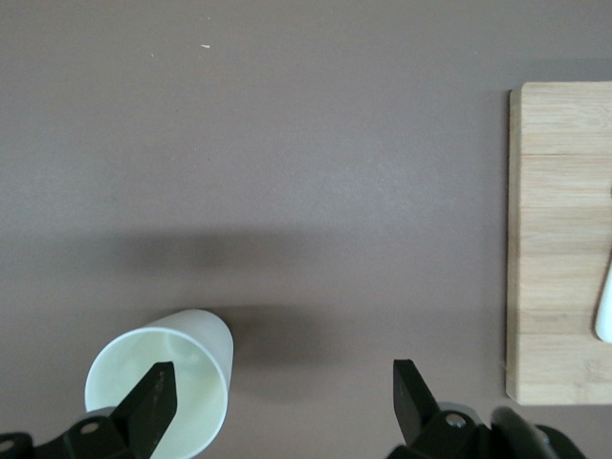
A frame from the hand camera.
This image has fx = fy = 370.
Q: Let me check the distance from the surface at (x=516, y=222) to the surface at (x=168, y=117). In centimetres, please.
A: 26.8
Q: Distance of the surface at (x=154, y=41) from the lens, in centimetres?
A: 26.9
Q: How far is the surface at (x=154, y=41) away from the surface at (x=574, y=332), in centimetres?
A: 37.7
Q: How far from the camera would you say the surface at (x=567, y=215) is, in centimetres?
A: 26.9
